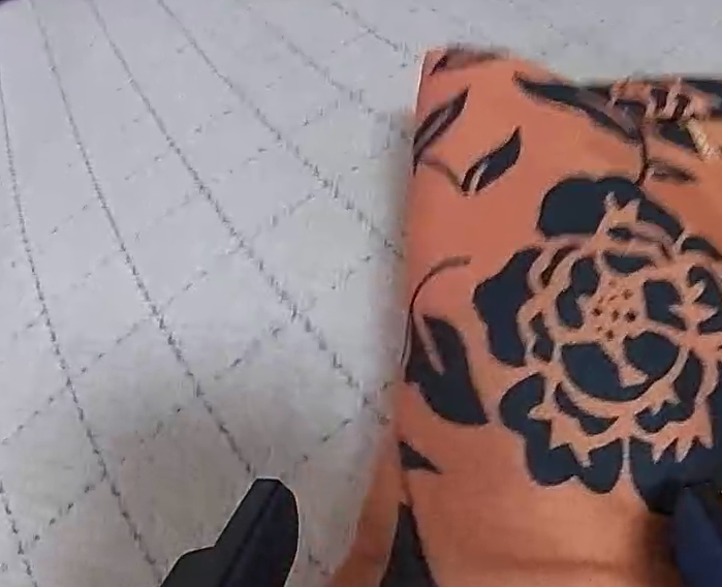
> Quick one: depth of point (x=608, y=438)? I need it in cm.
The camera is 11.1 cm from point (x=608, y=438).
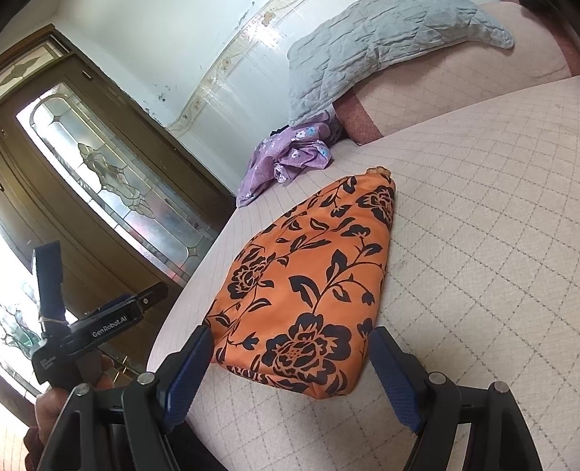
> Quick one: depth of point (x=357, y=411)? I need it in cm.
The camera is 14.9 cm from point (x=357, y=411).
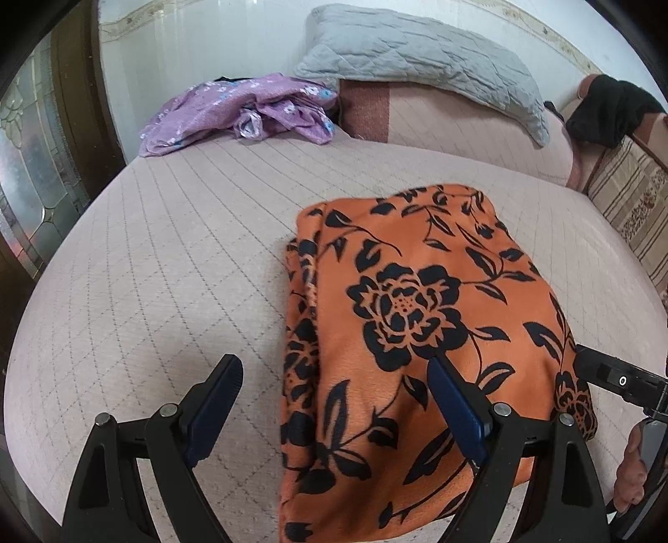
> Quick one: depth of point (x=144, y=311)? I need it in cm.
The camera is 18.8 cm from point (x=144, y=311).
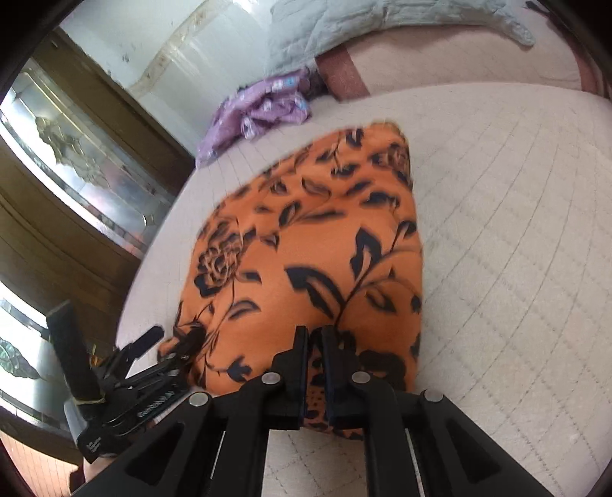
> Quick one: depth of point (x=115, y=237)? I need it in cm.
The camera is 71.4 cm from point (x=115, y=237).
